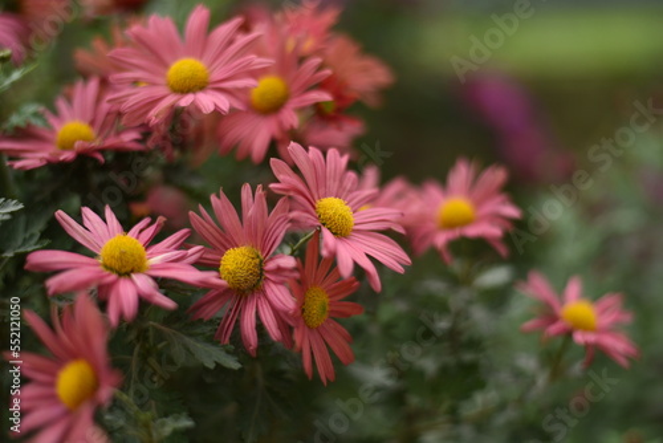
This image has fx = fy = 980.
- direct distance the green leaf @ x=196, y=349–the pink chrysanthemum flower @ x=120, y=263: 3.6 cm.
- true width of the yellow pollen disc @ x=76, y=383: 1.3 cm.
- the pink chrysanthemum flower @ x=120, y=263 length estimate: 5.6 cm.
